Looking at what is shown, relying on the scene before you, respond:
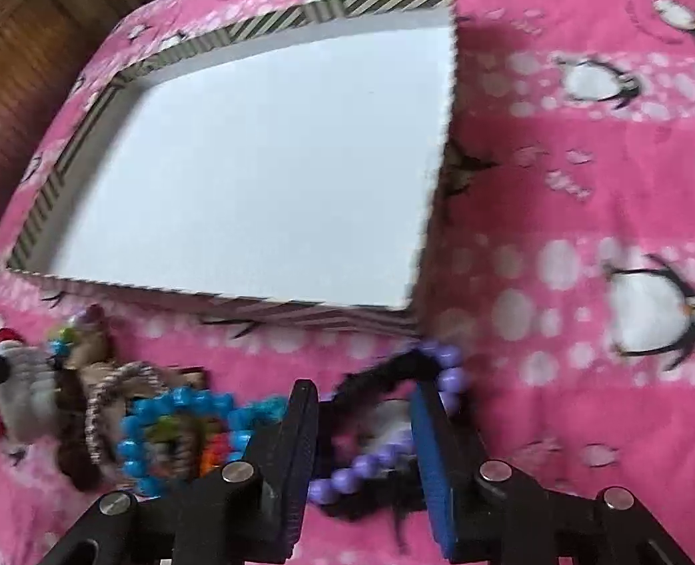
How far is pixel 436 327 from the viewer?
164 millimetres

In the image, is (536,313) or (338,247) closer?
(536,313)

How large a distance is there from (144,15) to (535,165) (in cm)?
57.6

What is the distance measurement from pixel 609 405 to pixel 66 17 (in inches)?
35.38

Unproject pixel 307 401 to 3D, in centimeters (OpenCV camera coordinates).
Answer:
(-1.0, 3.0, 10.1)

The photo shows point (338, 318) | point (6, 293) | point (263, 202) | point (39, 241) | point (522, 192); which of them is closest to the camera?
point (338, 318)

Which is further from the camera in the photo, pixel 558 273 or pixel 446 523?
pixel 558 273

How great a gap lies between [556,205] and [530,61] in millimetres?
111

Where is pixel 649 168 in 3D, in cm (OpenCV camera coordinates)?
(15.0, -5.8, 15.9)

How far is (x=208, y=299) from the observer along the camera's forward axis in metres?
0.164

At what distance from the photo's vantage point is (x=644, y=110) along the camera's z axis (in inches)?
6.73

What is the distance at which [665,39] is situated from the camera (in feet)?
0.582

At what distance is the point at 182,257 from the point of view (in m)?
0.227

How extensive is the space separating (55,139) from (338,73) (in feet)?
1.254

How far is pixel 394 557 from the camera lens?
0.129 metres

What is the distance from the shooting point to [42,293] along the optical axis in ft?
0.908

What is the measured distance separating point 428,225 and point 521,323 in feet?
0.180

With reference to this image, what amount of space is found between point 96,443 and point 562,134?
272 millimetres

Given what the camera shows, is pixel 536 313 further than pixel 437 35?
No

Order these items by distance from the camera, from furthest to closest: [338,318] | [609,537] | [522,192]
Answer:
[522,192] → [338,318] → [609,537]

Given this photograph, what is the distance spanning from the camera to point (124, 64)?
399 millimetres

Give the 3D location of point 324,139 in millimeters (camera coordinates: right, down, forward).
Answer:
(-13, -82, 227)

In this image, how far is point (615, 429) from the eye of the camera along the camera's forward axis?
0.123 meters
